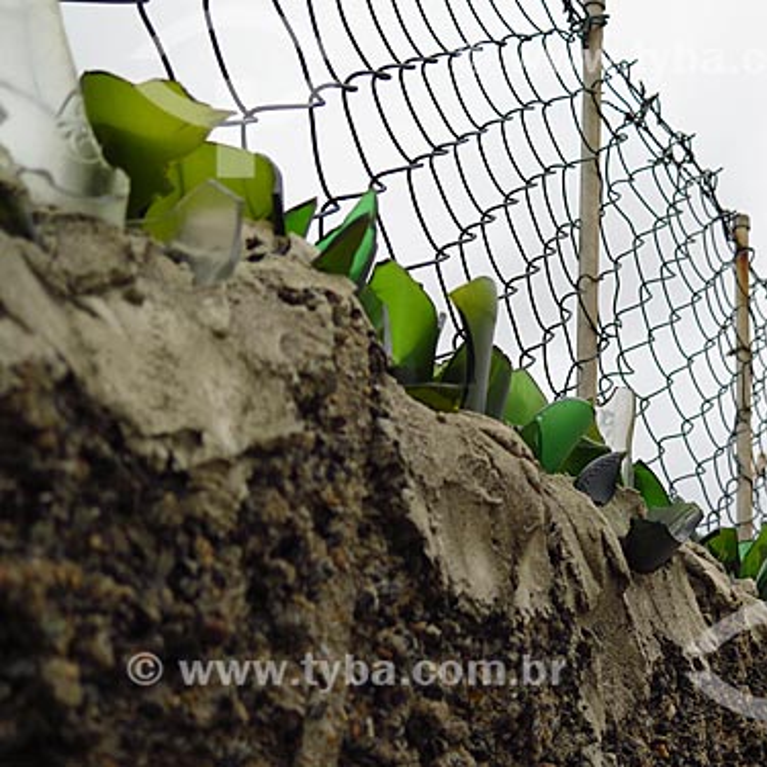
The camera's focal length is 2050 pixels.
**Question:** Estimate the camera's range to the metal fence post at (745, 379).
(A) 4.1 m
(B) 6.9 m
(C) 11.6 m
**Answer:** (A) 4.1 m

**Question:** In the actual world, pixel (338, 475) is how far from the metal fence post at (745, 379)?
(A) 2.1 m
(B) 1.5 m
**Answer:** (A) 2.1 m

**Question:** Find the depth of pixel (285, 463).
(A) 2.0 m
(B) 3.0 m
**Answer:** (A) 2.0 m

